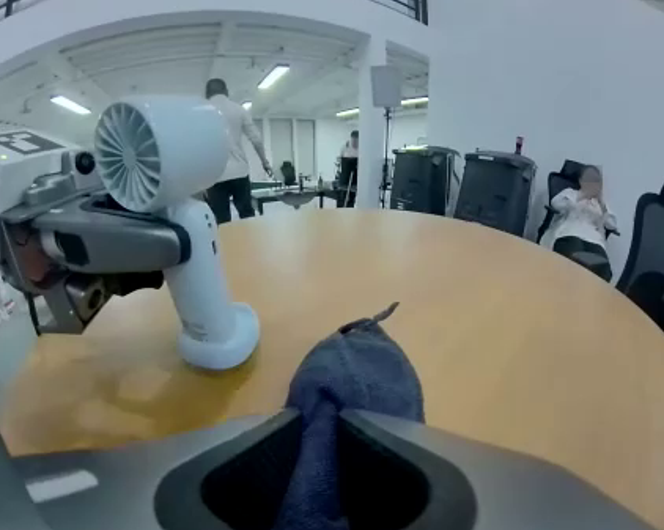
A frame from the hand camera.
Give me the range from the camera to point (x=479, y=206).
[A] 1.70 metres
[B] 0.86 metres
Answer: A
How far off is point (x=463, y=107) from whoever took this picture?
[A] 2.05 metres
[B] 1.32 metres
[C] 3.20 metres
Answer: A
please estimate depth for point (x=444, y=173)
[A] 3.19 metres
[B] 5.03 metres
[C] 2.02 metres
Answer: C
Please report the distance between the lens and point (x=464, y=316).
[A] 0.15 metres
[B] 0.09 metres
[C] 0.26 metres
[D] 0.05 metres
Answer: C
